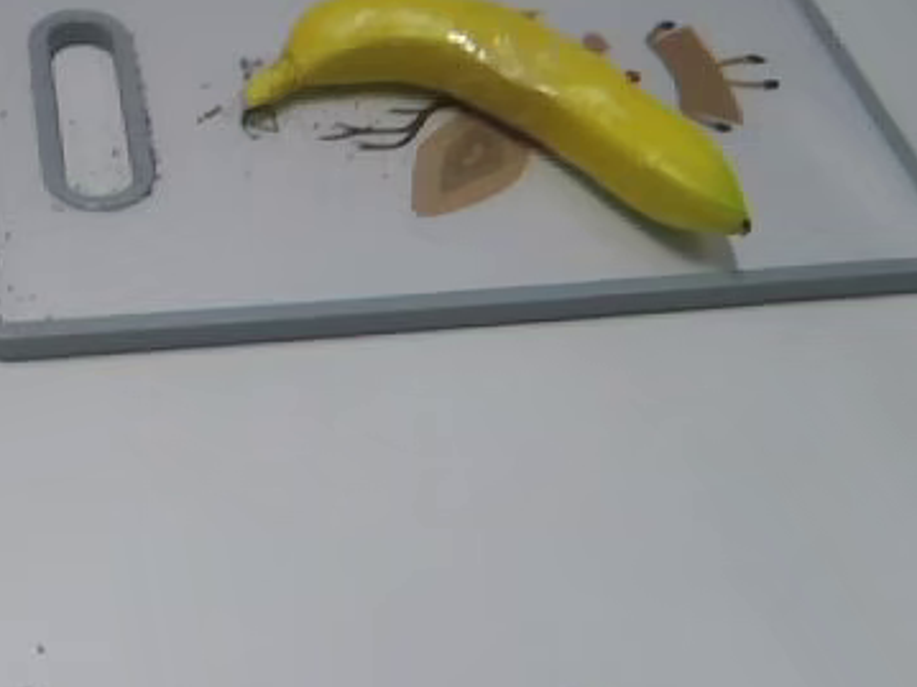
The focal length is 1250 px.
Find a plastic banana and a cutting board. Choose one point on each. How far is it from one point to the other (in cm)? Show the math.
Plastic banana: at (468, 49), depth ≈ 46.3 cm
Cutting board: at (139, 218), depth ≈ 44.9 cm
Offset across the image ≈ 13.6 cm
Depth offset = 46.3 - 44.9 = 1.4 cm
Straight-line distance = √(offset across the image² + depth offset²) = √(13.6² + 1.4²) = 13.7 cm
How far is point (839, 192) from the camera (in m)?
0.475
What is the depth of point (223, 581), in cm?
37.3
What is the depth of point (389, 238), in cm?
45.0
